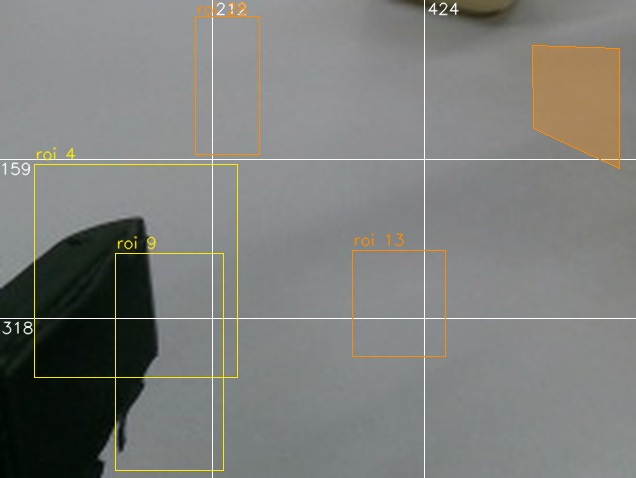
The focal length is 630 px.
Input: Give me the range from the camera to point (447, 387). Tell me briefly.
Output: Looks like 7.1 inches.
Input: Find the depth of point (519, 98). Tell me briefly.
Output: Looks like 10.9 inches.
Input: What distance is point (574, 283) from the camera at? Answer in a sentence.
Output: It's roughly 8.1 inches from the lens.
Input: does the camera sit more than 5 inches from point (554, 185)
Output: Yes
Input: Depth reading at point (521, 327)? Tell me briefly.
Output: Looks like 7.7 inches.
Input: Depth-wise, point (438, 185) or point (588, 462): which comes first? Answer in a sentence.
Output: Pretty sure it's point (588, 462).
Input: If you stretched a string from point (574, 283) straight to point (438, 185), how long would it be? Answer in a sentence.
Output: It's about 2.4 inches.
